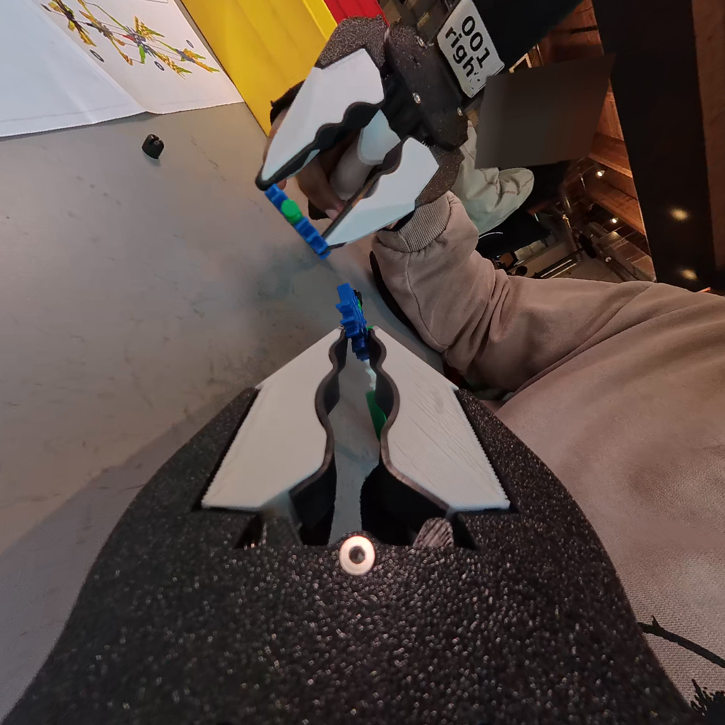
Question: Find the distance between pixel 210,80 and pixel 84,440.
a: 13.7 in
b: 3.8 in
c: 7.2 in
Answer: a: 13.7 in

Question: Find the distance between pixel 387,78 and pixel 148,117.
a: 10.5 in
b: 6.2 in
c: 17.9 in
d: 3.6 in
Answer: b: 6.2 in

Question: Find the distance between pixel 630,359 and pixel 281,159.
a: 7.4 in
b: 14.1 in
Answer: b: 14.1 in

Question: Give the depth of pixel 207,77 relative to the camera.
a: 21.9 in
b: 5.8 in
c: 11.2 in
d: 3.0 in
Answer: c: 11.2 in

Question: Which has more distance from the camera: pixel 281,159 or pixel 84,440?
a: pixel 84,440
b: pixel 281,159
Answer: b: pixel 281,159

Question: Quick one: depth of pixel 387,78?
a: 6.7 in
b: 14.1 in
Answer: a: 6.7 in

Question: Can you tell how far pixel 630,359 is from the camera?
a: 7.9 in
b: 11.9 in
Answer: b: 11.9 in

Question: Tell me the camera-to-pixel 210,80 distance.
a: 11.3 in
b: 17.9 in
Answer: a: 11.3 in

